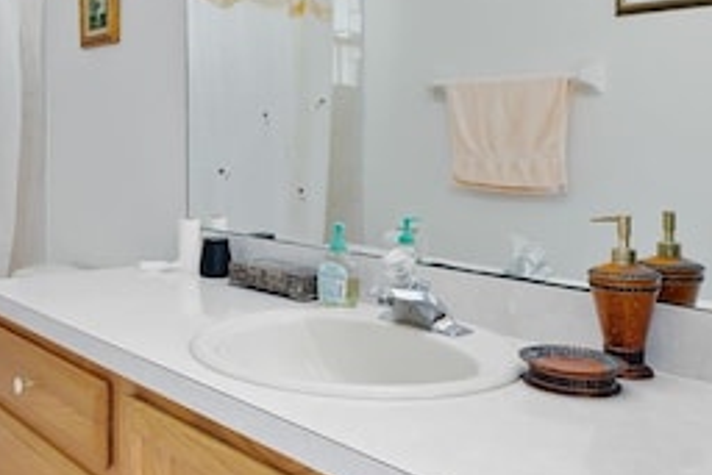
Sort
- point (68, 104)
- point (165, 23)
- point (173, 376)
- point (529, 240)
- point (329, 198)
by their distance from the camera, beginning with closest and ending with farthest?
point (173, 376) → point (529, 240) → point (329, 198) → point (165, 23) → point (68, 104)

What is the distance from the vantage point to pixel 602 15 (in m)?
1.30

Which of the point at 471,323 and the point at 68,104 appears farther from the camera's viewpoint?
the point at 68,104

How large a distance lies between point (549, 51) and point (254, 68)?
2.48 ft

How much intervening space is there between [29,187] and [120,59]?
2.48 feet

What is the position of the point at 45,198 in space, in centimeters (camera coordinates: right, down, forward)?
(-104, -13, 267)

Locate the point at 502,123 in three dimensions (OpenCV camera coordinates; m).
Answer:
(0.23, -0.19, 1.44)

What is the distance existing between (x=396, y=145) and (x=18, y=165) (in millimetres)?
1671

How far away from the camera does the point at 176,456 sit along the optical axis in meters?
1.17

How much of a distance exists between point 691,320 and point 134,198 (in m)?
1.48

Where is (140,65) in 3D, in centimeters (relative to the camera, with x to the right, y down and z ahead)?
(-60, -48, 221)

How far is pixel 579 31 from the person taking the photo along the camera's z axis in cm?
133

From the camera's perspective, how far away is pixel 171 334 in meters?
1.35

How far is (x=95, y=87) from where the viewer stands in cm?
240

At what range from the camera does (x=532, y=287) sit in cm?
141

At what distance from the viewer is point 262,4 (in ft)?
6.04

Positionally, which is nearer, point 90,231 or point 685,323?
point 685,323

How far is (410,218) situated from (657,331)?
47cm

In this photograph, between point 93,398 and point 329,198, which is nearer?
point 93,398

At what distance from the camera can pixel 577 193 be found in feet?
4.48

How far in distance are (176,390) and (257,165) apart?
85 cm

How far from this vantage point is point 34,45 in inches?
106

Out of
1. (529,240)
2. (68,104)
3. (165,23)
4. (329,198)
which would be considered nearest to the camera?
(529,240)
